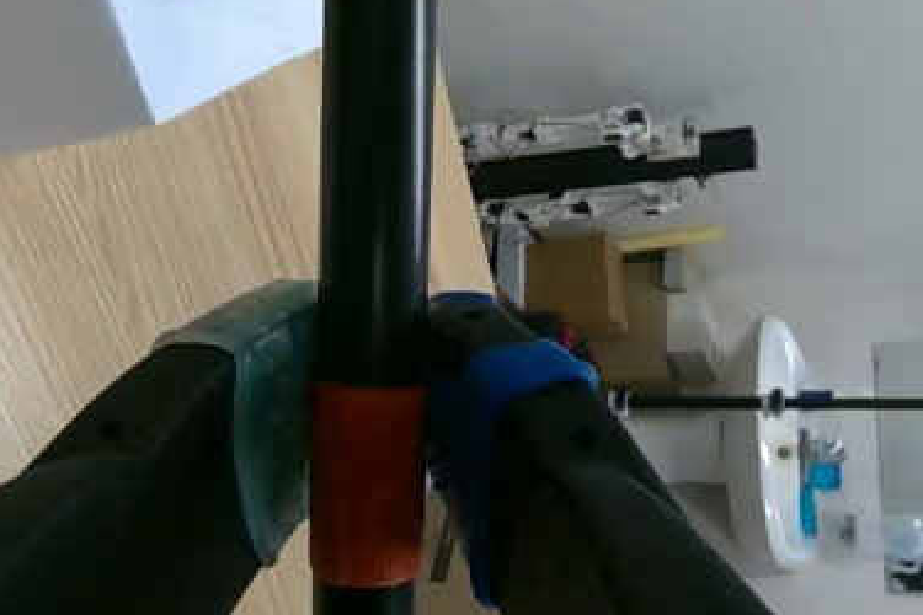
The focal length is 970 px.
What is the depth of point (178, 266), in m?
0.383
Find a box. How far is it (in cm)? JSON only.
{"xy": [574, 271], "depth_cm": 239.6}
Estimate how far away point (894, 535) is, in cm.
234.9
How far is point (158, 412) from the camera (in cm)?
8.7
